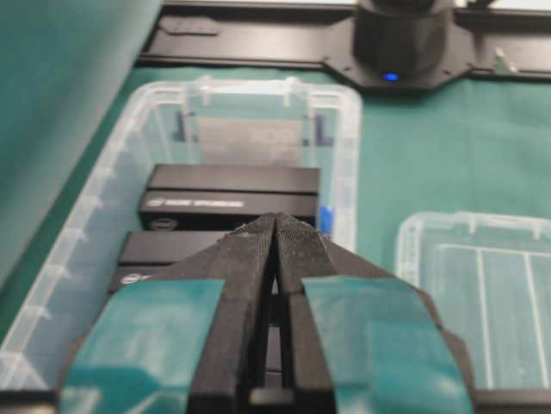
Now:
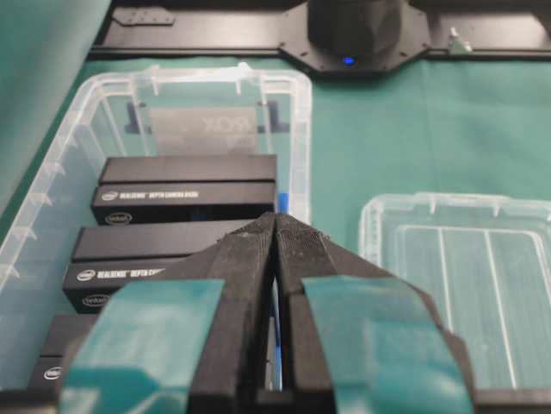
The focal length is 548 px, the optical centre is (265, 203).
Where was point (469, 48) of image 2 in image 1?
[515, 69]
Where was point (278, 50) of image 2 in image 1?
[321, 64]
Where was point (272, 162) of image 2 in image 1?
[314, 175]
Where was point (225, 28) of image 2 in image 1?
[270, 41]
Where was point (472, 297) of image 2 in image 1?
[510, 320]
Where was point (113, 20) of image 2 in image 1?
[159, 28]
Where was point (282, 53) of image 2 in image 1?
[325, 67]
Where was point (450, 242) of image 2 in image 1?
[489, 264]
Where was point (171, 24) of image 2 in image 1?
[216, 34]
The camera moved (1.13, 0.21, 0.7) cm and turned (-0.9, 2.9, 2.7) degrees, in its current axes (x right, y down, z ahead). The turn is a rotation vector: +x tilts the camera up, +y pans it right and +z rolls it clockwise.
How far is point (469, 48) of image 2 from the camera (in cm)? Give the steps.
In image 1: (515, 69)
Lens distortion: small
Corrected for the turn = (515, 69) rotated by (0.9, -2.9, -2.7) degrees = (477, 52)
Parallax in x = 477 − 469 = 8 px, too small to triangulate
Depth ≈ 70.8 cm
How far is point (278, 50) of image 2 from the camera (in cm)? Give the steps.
In image 1: (321, 64)
Lens distortion: small
Corrected for the turn = (321, 64) rotated by (0.9, -2.9, -2.7) degrees = (286, 53)
Parallax in x = 286 − 278 = 8 px, too small to triangulate
Depth ≈ 73.7 cm
